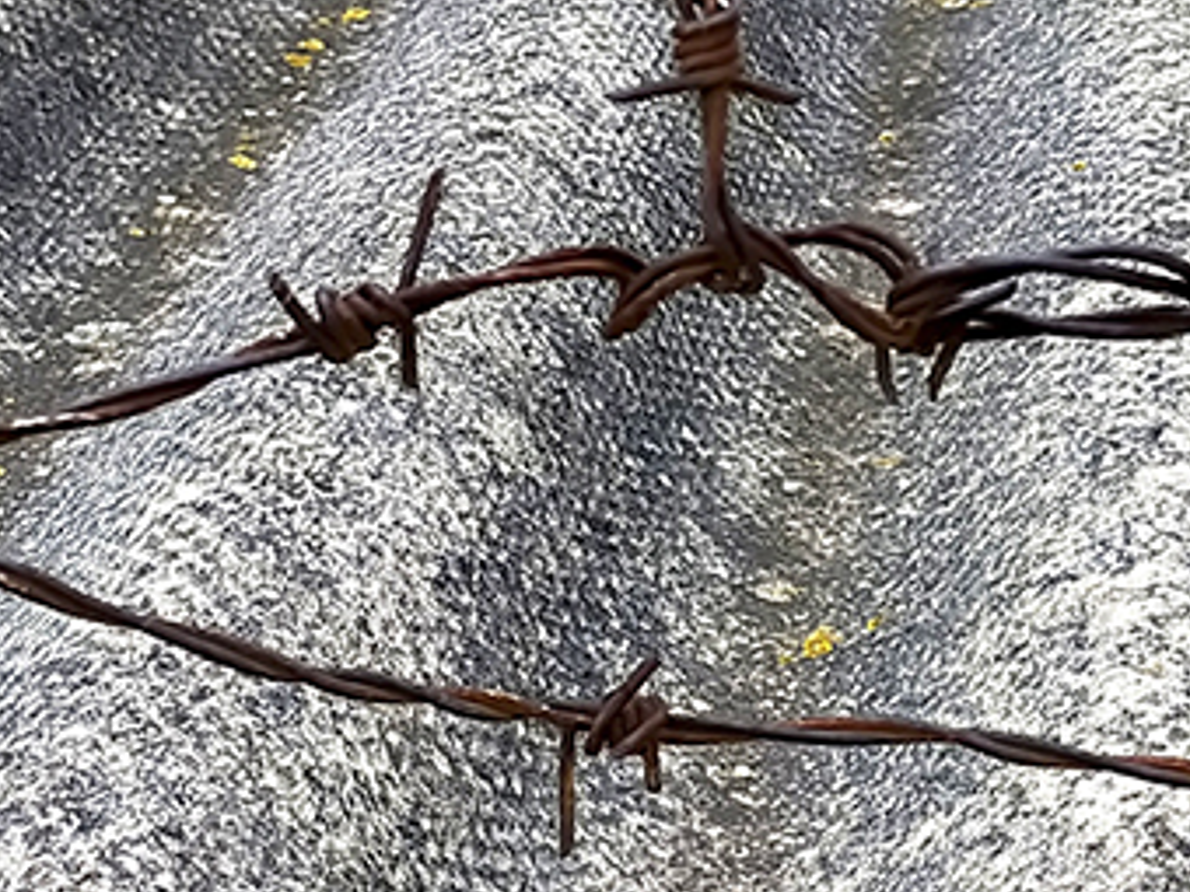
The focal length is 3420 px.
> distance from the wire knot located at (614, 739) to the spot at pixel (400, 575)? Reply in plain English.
A string stretched from the wire knot located at (614, 739) to the spot at pixel (400, 575) would measure 6.2 centimetres.
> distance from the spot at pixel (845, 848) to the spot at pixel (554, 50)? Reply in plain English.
A string stretched from the spot at pixel (845, 848) to the spot at pixel (554, 50) would measure 17.7 centimetres.
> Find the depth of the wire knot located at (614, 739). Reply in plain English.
Along the camera's viewing axis, the wire knot located at (614, 739) is 52.0 centimetres out.
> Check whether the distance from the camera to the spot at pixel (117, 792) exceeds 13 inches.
yes
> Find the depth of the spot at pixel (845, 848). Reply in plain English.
In this image, the depth of the spot at pixel (845, 848) is roughly 56.4 centimetres.
